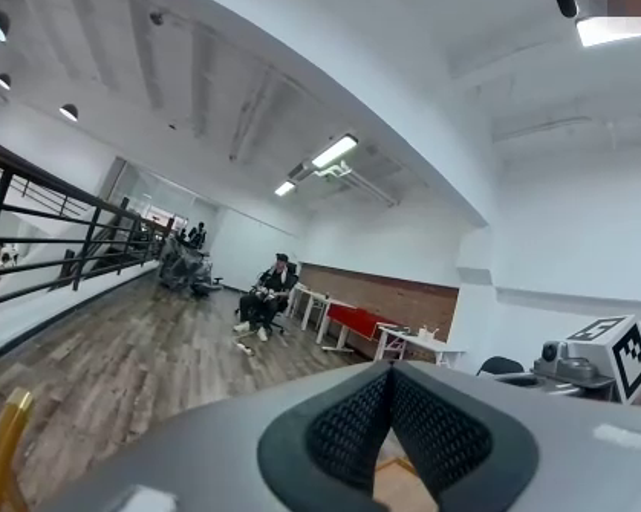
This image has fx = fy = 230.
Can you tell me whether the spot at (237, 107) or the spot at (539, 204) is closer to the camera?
The spot at (539, 204) is in front.
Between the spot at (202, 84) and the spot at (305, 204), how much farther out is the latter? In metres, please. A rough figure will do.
Roughly 2.7 metres farther from the camera.
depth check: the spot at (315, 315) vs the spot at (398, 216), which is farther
I think the spot at (315, 315).
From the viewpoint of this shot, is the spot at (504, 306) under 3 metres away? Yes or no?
yes
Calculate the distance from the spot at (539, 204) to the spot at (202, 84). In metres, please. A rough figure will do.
Roughly 5.6 metres.
